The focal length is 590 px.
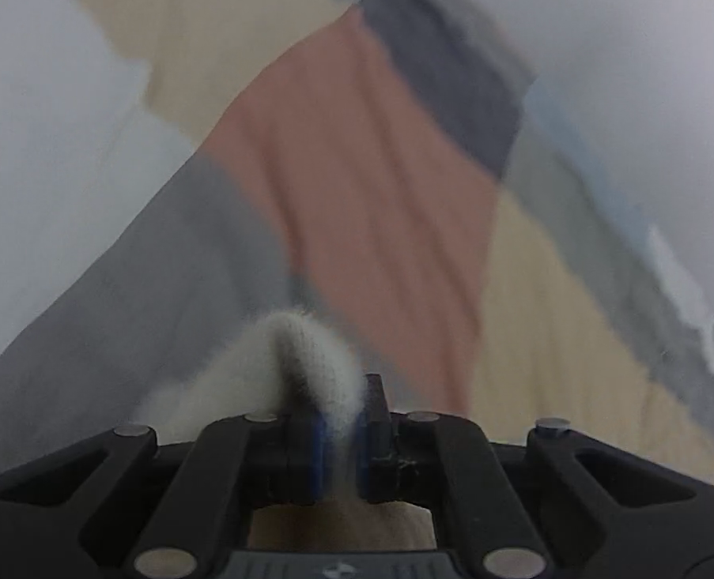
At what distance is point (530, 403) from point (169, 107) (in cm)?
24.7

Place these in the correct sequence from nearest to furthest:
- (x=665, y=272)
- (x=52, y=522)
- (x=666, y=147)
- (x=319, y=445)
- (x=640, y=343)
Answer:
(x=52, y=522), (x=319, y=445), (x=640, y=343), (x=665, y=272), (x=666, y=147)

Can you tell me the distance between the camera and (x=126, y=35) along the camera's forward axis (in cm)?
24.0

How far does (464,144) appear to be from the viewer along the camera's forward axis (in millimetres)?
440

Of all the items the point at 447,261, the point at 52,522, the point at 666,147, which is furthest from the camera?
the point at 666,147

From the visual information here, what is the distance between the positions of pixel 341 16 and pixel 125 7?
0.199m

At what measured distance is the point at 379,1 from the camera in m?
0.470

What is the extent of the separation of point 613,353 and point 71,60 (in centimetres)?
41.4

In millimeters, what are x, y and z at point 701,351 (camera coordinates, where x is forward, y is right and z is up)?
(569, 372, -71)

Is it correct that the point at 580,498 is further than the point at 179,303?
No

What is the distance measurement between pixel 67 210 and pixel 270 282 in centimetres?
8.4

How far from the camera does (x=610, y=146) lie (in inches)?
43.39

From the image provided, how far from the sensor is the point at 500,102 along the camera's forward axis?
537 mm

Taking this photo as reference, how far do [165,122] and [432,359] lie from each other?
0.165 metres

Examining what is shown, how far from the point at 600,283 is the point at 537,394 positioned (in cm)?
19.0

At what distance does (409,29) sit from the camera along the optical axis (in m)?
0.479

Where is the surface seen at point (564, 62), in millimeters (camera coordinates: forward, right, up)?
(1041, 399, 431)

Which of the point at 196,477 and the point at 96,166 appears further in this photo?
the point at 96,166

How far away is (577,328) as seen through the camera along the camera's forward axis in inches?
16.38

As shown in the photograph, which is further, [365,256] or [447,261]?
[447,261]

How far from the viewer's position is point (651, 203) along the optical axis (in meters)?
1.134

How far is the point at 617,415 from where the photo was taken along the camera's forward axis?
0.392 metres

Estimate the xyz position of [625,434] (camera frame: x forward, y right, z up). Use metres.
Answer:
(0.386, 0.190, -0.105)
